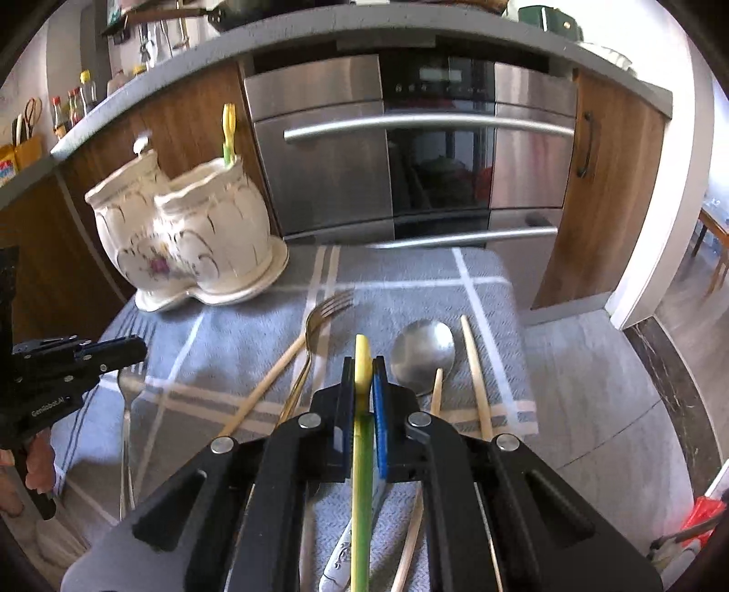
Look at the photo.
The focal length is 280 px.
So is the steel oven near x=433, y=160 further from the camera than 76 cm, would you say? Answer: No
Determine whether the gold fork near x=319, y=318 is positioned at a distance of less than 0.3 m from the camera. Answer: Yes
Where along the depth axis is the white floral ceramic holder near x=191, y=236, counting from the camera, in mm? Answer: Close to 172 mm.
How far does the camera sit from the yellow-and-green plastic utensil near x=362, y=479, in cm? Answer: That's 10 cm.
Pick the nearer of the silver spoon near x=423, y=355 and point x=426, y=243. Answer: Pretty sure it's the silver spoon near x=423, y=355.
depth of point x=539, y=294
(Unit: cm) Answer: Point x=539, y=294 sits about 66 cm away.
